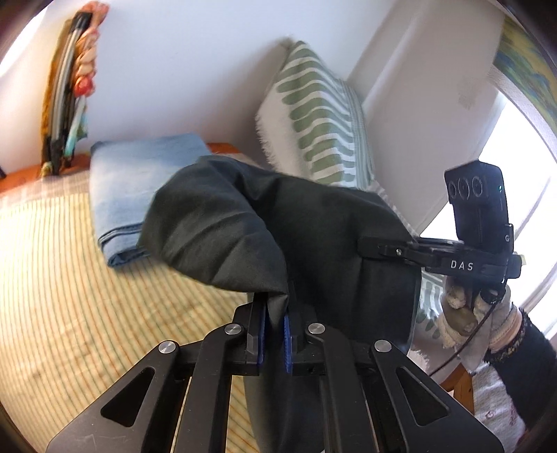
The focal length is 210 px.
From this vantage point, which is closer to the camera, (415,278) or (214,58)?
(415,278)

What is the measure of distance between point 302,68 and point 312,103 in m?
0.115

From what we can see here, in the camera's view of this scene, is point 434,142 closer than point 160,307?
No

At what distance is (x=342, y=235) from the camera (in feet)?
0.548

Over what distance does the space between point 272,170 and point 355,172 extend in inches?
14.32

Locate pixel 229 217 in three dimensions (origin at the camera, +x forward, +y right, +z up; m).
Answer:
(0.121, -0.025, 0.007)

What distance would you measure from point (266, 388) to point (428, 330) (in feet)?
1.758

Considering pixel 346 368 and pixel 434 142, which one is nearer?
pixel 346 368

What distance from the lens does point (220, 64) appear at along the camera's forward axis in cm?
41.5

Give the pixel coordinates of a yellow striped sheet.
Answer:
(70,278)

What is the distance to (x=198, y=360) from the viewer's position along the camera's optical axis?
0.061 m

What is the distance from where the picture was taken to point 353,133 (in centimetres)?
74.0

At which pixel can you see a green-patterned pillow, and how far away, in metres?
(313, 125), 0.538 metres

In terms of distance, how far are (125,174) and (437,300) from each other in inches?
35.74

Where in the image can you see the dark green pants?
[313,227]

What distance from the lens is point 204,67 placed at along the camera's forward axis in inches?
15.45

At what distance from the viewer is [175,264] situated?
114mm

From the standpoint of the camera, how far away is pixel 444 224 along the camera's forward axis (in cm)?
113.5

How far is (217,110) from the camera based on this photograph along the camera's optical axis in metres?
0.530

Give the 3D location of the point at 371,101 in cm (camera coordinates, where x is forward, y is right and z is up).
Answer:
(88.1, 49.8, 65.6)
